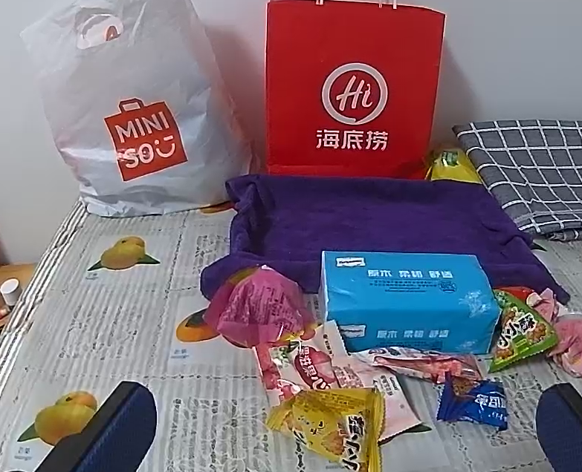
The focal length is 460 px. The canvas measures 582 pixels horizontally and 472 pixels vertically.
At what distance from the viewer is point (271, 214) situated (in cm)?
60.3

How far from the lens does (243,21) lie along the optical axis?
60.9 centimetres

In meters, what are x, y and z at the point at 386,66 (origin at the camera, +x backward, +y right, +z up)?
(-0.548, 0.118, 0.218)

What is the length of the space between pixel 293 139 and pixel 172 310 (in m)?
0.28

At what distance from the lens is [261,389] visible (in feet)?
1.20

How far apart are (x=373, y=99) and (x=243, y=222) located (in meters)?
0.23

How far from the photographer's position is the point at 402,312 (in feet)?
1.21

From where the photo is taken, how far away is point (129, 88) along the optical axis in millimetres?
500

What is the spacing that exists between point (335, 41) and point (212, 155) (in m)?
0.21

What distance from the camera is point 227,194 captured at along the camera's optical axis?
24.46 inches

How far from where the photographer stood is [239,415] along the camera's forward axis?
344 mm

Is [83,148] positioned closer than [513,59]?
Yes

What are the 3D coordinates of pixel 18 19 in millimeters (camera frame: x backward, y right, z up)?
(-569, -438, 340)

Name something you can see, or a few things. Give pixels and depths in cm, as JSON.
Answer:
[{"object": "green packet", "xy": [523, 338], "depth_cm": 35.5}, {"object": "white plastic bag", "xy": [132, 113], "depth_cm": 52.6}, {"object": "small blue packet", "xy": [473, 403], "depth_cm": 32.3}, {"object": "purple towel", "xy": [355, 224], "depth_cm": 58.2}, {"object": "yellow packet", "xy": [336, 428], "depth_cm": 28.7}, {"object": "blue tissue box", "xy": [406, 308], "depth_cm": 36.9}]

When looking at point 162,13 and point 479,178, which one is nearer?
point 162,13

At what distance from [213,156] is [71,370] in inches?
12.57

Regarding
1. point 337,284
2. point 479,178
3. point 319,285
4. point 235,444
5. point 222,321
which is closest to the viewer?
point 235,444

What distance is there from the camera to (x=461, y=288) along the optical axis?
384mm
